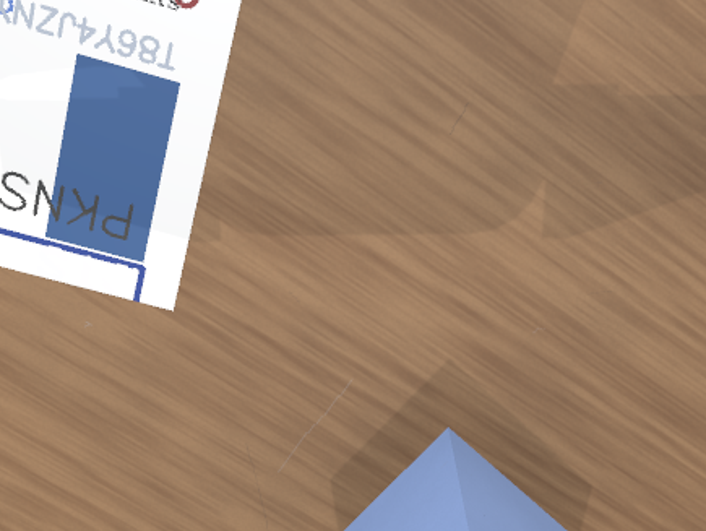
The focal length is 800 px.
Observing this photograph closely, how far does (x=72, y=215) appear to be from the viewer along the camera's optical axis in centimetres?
19.9

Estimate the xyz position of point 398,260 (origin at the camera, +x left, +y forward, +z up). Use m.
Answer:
(-0.011, 0.198, 0.001)

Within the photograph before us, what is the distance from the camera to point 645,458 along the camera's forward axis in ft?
0.680

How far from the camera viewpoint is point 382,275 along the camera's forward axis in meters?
0.199

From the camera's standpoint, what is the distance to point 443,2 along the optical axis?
0.185 metres

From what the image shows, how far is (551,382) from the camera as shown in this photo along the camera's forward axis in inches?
8.02

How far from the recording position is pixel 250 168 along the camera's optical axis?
0.639 ft

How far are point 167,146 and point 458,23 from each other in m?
0.074

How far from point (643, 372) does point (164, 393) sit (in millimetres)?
123

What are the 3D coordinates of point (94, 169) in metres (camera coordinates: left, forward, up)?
(0.061, 0.196, 0.022)

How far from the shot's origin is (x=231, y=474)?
0.695 feet

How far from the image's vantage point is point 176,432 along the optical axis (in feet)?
0.689

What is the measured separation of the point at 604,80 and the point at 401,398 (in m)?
0.093

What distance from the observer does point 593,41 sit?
186 millimetres

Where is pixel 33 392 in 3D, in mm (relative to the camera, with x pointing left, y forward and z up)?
(81, 209, -32)
